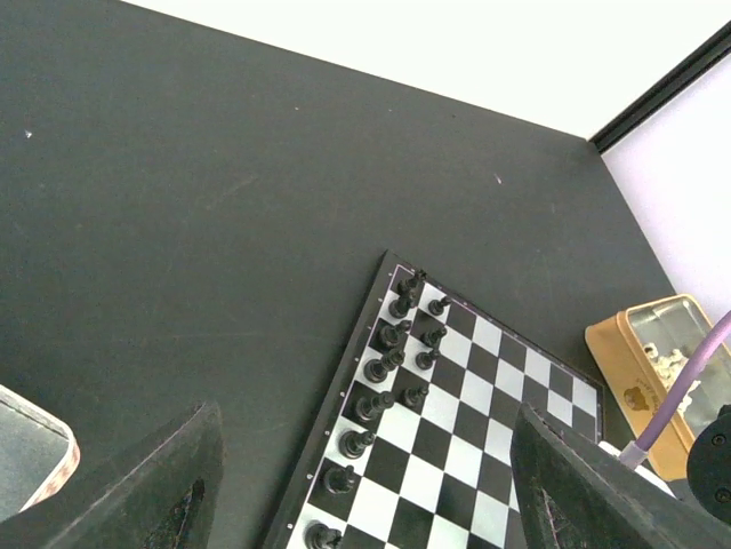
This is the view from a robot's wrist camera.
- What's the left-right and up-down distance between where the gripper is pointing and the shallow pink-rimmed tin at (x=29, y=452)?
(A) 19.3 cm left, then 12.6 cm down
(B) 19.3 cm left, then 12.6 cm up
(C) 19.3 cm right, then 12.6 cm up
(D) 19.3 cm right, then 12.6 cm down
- (A)
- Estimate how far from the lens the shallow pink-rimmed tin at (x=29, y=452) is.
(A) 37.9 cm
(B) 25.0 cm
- (B)
